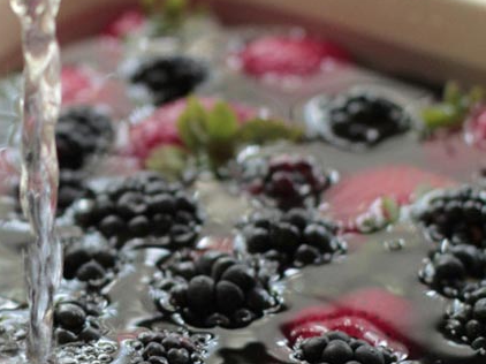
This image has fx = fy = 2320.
Question: How long is the berry in water at pixel (169, 76), as best you can tell? (Unit: cm)
Answer: Around 2.0 cm

Question: length the dark blackberry at pixel (141, 212) please
(Unit: cm)
Answer: Around 2.8 cm

Question: Roughly how far is the berry in water at pixel (169, 76) from the dark blackberry at pixel (141, 212) in the actual scene? (Unit: cm)
Answer: Around 7.1 cm

